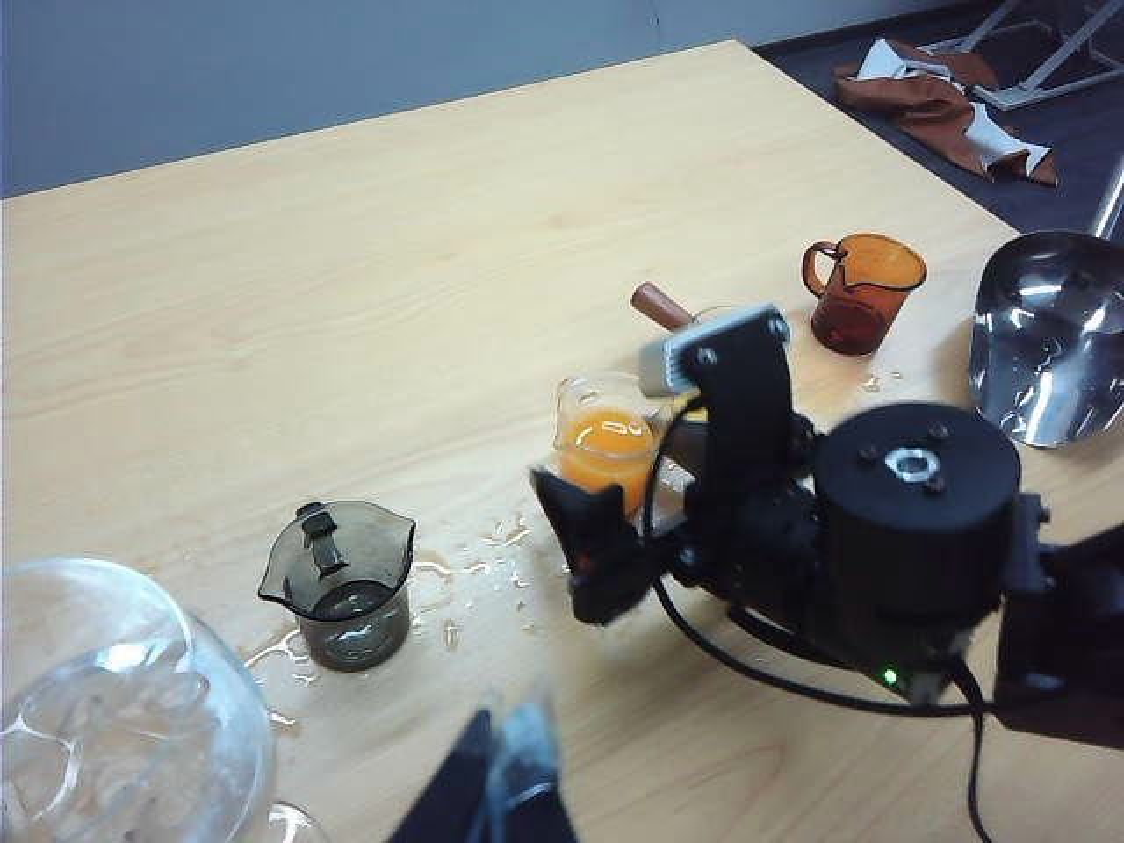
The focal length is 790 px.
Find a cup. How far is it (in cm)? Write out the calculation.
Pixel: (875, 271)
Endpoints: (816, 335), (884, 237)
Size in the image = sqrt((884 - 816)^2 + (335 - 237)^2) = 119 px
Real size ≈ 7.7 cm
Distance from the camera = focal length * real size / size in the image = 790 * 7.7 / 119 = 51.1 cm
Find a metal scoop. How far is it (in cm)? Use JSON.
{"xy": [1047, 332], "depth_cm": 54.6}
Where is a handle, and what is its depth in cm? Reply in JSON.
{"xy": [650, 299], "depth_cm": 49.8}
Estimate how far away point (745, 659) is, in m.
0.39
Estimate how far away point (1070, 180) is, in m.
2.29
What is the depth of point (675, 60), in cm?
80.7
